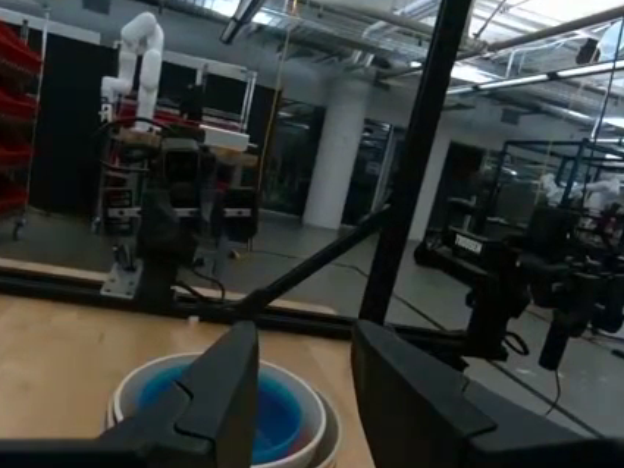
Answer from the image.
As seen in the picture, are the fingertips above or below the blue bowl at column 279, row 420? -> Above.
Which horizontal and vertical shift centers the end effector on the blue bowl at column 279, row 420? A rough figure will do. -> 0 inches to the left, then 7 inches down.
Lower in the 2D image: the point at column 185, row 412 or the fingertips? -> The point at column 185, row 412.
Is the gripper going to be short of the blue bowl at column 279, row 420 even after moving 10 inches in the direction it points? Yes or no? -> No.
